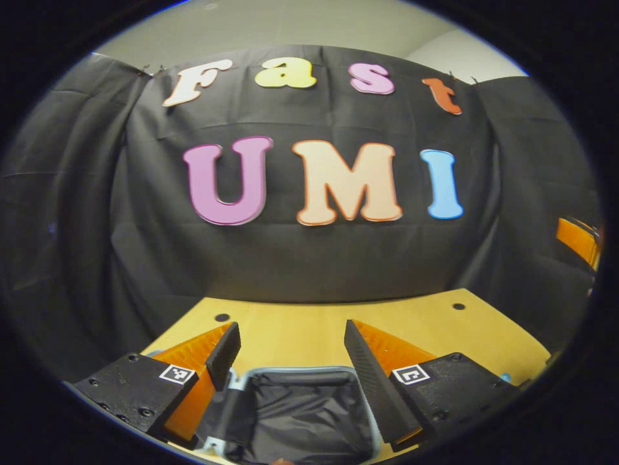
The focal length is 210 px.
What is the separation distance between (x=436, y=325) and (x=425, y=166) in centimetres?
58.3

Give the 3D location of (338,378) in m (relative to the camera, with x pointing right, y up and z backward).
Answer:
(0.059, -0.299, -0.284)

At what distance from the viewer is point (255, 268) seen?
0.665 m

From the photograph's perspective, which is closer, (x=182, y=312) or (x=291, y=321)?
(x=291, y=321)

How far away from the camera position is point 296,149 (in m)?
0.597

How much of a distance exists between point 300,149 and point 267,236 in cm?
33.1

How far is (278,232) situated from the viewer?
0.641 metres

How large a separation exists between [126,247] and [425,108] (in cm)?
136.1

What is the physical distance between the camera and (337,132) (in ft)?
1.935

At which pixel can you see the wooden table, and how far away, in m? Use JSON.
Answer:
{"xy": [295, 322], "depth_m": 0.569}

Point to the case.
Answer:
(301, 414)

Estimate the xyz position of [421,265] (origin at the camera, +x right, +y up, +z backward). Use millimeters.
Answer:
(405, -129, -659)

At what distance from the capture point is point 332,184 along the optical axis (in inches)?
24.18

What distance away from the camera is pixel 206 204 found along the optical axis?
614 millimetres

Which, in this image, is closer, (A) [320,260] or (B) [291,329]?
(B) [291,329]

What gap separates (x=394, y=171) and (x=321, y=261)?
1.353ft

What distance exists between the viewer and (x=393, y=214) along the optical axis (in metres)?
0.629

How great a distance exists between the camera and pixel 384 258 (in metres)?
0.654
